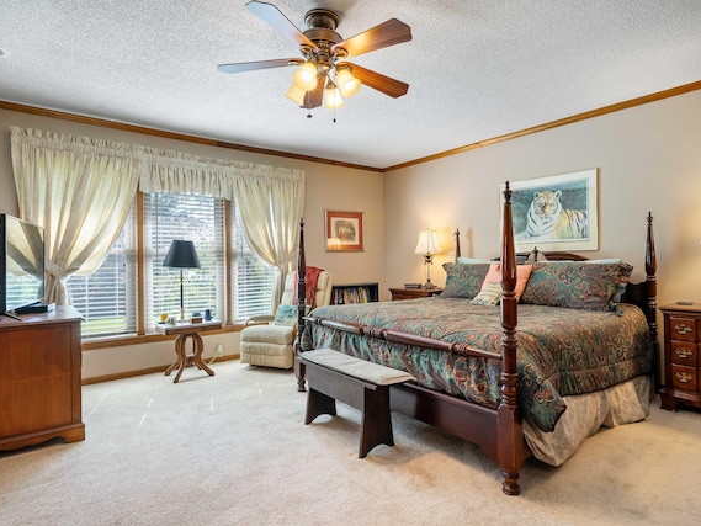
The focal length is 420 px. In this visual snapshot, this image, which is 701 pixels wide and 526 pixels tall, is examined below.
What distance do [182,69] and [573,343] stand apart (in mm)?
3228

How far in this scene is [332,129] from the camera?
176 inches

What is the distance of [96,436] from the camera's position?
2.87 meters

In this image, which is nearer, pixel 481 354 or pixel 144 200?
pixel 481 354

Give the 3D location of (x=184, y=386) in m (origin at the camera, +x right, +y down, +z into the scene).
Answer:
(-1.57, 1.16, 3.99)

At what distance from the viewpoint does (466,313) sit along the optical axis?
3090mm

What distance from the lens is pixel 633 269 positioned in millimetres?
3640

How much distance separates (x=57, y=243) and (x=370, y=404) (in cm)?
330

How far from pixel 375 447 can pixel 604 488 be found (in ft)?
4.08

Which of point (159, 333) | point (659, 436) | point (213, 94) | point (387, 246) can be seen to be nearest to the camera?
point (659, 436)

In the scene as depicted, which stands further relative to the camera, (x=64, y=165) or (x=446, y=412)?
(x=64, y=165)

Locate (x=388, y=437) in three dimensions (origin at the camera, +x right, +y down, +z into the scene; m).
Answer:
(0.24, 1.08, 2.56)

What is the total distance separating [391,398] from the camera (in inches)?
111

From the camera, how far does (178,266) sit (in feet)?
13.8

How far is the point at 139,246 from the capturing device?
444 cm

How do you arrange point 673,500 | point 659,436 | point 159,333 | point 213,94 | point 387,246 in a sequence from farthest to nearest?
point 387,246 > point 159,333 > point 213,94 > point 659,436 > point 673,500

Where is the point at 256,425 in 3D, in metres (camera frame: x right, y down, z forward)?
(-0.66, 1.16, 2.99)

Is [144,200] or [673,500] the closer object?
[673,500]

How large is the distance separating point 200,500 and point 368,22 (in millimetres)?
2746

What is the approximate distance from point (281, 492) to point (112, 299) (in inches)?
123

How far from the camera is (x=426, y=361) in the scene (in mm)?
2524

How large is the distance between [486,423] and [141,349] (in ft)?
12.1

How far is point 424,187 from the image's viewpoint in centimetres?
571
